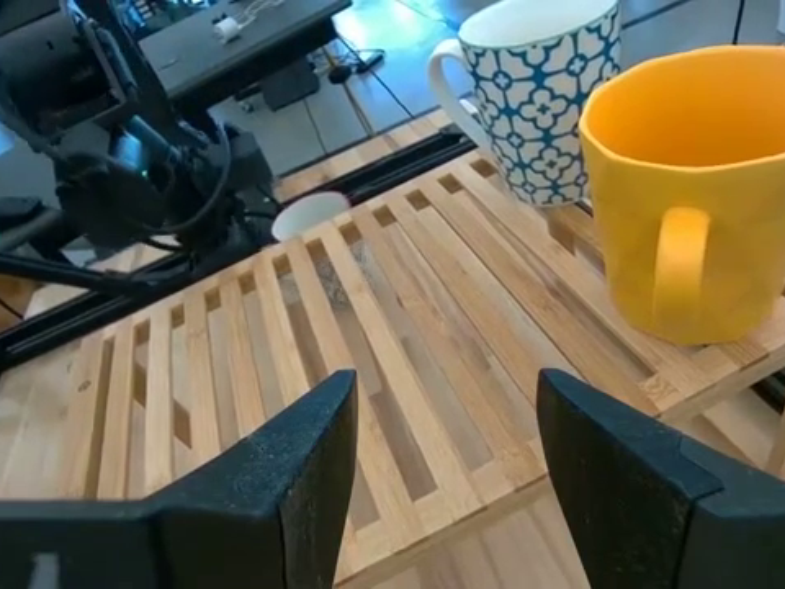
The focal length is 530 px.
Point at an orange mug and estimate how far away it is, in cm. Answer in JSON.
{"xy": [718, 180], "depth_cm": 16.6}
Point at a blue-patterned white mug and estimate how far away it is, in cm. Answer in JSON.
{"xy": [540, 82], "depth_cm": 26.5}
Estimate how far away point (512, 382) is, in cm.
25.2
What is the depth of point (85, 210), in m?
0.357
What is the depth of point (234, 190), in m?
0.484
